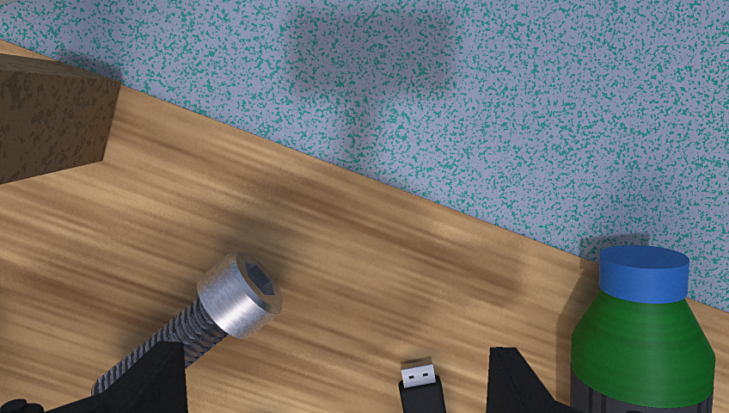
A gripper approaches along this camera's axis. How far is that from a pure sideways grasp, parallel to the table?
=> Approx. 78 degrees
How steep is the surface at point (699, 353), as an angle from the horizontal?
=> Approx. 38 degrees
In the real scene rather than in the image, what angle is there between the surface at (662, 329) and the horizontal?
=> Approx. 28 degrees
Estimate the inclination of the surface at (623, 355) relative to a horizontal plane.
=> Approx. 48 degrees
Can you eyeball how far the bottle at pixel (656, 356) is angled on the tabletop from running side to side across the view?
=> Approx. 86 degrees
